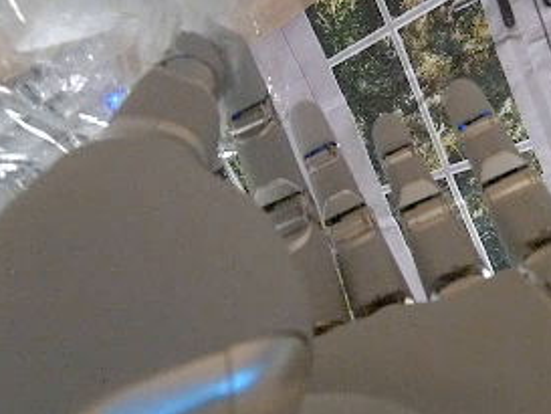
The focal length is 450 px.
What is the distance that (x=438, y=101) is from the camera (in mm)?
580

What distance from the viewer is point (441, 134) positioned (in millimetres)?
596

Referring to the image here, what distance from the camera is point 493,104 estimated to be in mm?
536

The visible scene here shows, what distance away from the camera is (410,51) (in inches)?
22.76

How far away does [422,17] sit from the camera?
549mm

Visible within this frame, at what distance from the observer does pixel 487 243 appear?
2.044 feet

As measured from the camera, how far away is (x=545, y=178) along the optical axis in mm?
538

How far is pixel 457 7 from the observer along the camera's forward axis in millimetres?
519

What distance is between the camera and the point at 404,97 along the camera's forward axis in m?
0.609
